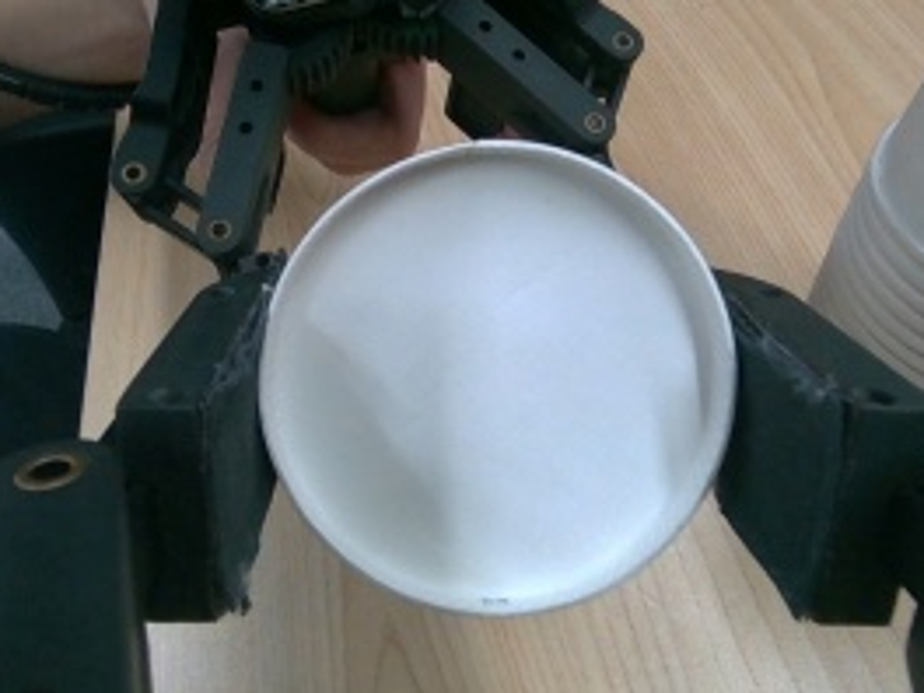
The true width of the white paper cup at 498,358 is 5.2 cm.
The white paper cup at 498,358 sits 8.8 cm from the camera.
